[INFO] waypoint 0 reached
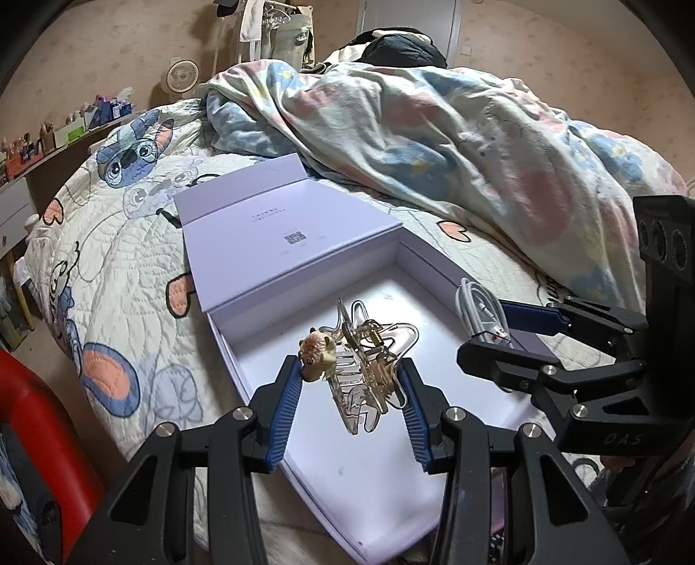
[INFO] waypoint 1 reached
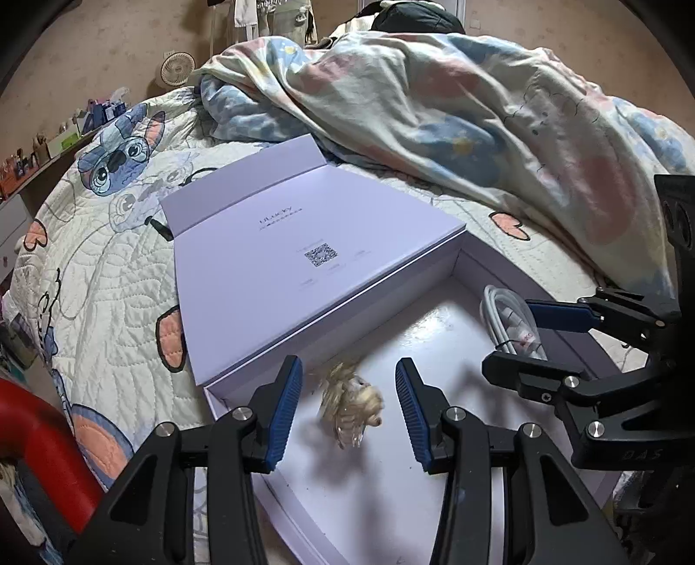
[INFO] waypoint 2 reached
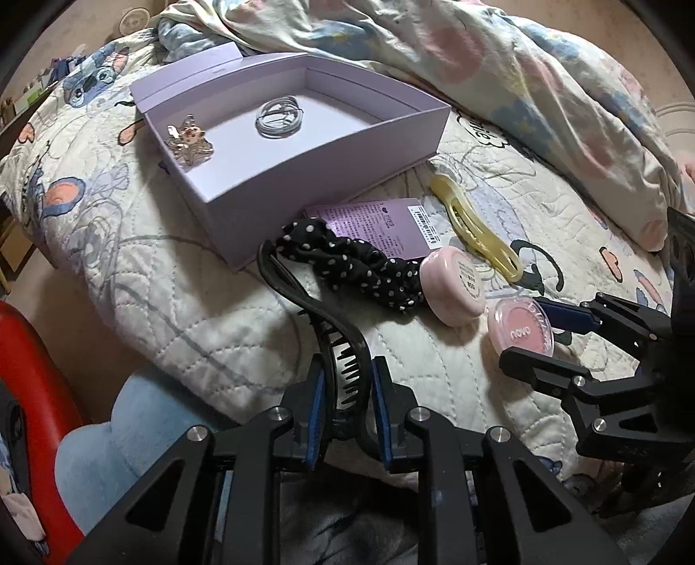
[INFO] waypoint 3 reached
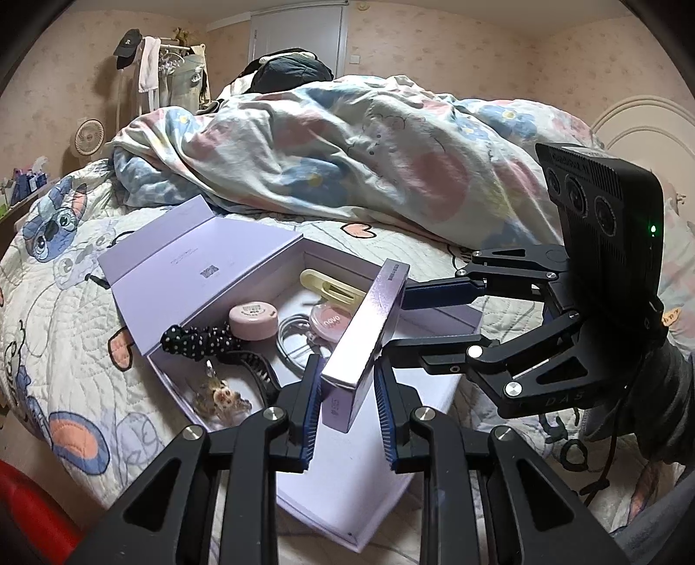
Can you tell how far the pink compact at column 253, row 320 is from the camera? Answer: About 23.4 cm.
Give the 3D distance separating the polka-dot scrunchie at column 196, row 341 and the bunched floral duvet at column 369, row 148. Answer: About 41.7 cm.
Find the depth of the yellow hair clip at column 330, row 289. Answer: About 29.5 cm.
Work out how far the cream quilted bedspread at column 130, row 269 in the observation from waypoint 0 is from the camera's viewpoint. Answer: About 26.7 cm.
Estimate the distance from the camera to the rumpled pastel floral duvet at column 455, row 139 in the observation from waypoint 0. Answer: About 38.0 cm.
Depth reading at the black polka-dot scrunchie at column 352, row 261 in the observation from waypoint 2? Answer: About 12.9 cm.
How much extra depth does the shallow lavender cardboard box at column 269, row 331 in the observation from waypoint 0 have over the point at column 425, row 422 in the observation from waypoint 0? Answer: About 17.6 cm.
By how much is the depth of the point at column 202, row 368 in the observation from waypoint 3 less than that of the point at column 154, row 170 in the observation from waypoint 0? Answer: 23.2 cm.
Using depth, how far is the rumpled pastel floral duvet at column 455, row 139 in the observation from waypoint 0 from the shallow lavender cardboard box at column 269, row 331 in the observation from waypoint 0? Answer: About 42.5 cm.
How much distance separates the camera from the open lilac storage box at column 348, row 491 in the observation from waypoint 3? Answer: About 16.2 cm.
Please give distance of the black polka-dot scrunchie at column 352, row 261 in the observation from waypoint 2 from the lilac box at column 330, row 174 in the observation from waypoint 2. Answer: About 6.6 cm.
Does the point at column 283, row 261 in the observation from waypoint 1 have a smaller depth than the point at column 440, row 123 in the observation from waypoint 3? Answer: Yes.
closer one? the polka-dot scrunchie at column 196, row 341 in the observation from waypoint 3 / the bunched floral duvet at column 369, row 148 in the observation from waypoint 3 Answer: The polka-dot scrunchie.
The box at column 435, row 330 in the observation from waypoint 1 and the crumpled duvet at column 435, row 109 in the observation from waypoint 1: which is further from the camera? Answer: The crumpled duvet.
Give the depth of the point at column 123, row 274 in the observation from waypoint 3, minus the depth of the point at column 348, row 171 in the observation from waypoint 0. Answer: -15.6 cm.
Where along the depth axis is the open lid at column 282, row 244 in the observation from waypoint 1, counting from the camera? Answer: About 20.7 cm.
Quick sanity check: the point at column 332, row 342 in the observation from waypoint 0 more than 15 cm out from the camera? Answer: No.
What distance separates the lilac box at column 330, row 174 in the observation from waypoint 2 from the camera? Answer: About 15.6 cm.
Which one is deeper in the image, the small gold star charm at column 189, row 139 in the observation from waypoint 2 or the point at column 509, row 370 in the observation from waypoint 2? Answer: The small gold star charm at column 189, row 139 in the observation from waypoint 2.
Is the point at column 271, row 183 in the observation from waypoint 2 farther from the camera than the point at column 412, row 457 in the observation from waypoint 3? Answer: Yes.
